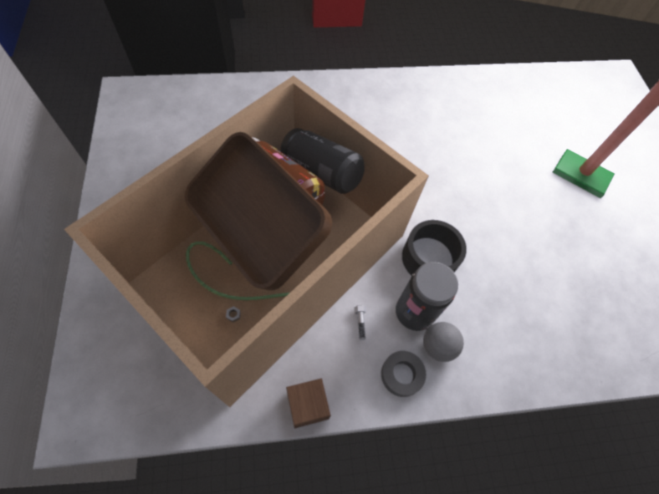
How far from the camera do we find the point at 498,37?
90.02 inches

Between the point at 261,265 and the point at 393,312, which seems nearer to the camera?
the point at 261,265

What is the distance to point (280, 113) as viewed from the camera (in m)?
0.668

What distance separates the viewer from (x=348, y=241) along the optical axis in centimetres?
52.4

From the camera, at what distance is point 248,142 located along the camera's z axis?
58.1 centimetres

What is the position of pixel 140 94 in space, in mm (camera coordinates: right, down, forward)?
(-369, -298, 841)

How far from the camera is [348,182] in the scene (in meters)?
0.607

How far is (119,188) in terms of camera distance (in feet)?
2.428

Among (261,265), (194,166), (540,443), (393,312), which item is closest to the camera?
(261,265)

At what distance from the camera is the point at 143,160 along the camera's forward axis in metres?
0.770

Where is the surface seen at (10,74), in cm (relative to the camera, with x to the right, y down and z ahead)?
(-60.1, -32.4, 80.9)

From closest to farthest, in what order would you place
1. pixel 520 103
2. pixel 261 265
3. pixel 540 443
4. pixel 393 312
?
pixel 261 265 < pixel 393 312 < pixel 520 103 < pixel 540 443

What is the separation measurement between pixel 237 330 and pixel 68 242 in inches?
23.11

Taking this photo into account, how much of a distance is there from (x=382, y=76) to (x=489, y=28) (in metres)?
1.796

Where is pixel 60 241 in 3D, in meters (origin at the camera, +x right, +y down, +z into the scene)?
(-0.591, -0.011, 0.944)

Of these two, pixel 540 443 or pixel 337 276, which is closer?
pixel 337 276

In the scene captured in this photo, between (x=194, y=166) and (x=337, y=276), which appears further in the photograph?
(x=194, y=166)

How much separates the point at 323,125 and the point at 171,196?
0.248m

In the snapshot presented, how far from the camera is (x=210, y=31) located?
1.552m

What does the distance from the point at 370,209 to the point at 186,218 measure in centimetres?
29.6

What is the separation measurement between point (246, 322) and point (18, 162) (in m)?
0.566

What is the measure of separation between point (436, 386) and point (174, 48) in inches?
60.62

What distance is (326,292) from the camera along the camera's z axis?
57.4cm
